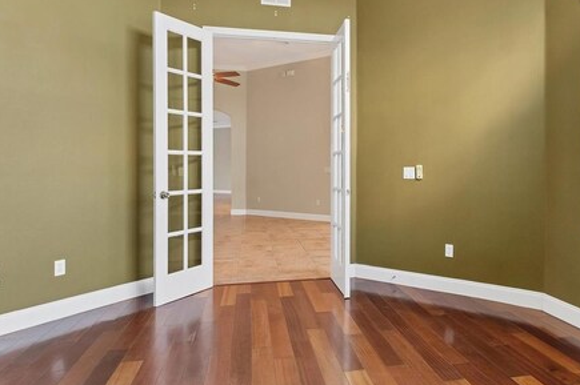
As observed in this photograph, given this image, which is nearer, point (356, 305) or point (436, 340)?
point (436, 340)

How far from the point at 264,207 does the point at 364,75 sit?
654 cm

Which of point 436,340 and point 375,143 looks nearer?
point 436,340

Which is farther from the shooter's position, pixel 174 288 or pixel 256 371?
pixel 174 288

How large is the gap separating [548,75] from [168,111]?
3.15 m

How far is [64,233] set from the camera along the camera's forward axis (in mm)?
3600

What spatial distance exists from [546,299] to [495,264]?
0.47 metres

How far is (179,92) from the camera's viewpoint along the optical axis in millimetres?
4028

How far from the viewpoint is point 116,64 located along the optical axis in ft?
12.7

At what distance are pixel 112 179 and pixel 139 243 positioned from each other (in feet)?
2.04

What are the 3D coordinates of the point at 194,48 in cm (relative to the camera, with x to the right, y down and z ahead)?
(-88, -135, 416)

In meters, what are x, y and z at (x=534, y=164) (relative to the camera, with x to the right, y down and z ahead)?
(1.99, -0.23, 3.34)

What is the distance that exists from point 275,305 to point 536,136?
8.36 ft

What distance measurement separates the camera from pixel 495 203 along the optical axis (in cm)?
356

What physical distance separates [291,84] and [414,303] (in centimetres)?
720

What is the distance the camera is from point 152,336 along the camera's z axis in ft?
10.3

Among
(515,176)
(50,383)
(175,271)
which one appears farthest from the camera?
(175,271)

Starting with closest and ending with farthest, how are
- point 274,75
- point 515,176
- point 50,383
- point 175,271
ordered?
point 50,383 < point 515,176 < point 175,271 < point 274,75

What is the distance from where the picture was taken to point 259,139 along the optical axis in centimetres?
1059

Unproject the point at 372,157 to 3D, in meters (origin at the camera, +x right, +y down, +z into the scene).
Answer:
(0.85, -0.35, 4.35)

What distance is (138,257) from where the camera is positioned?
408cm

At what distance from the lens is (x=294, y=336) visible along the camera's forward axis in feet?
9.87

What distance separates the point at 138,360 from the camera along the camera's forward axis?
2.75m
